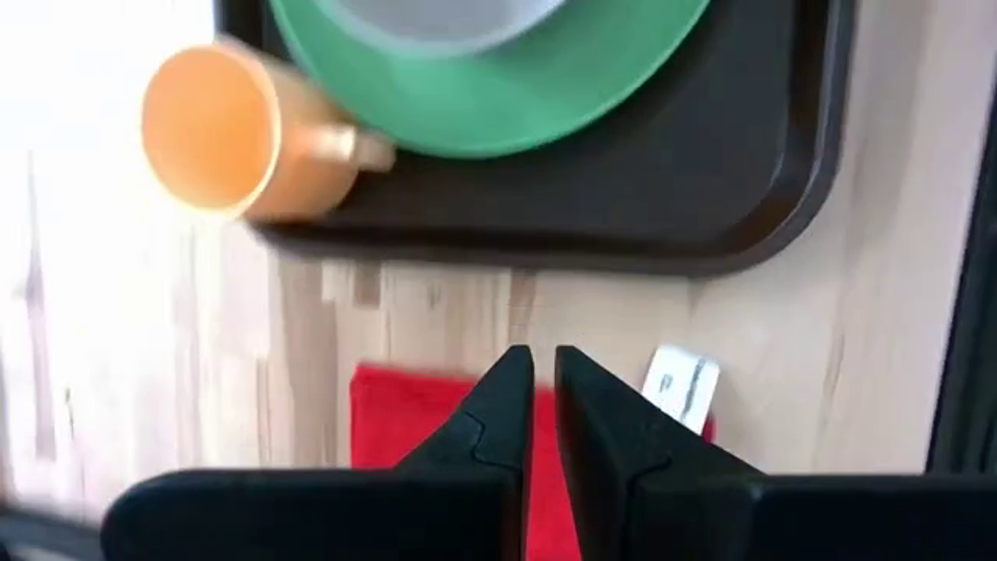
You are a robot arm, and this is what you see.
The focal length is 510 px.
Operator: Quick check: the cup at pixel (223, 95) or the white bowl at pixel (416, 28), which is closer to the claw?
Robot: white bowl
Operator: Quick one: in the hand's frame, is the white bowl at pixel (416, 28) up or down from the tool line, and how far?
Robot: up: 8.7 cm
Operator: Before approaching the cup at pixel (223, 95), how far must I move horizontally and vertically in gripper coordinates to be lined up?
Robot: left: 16.1 cm; up: 5.9 cm
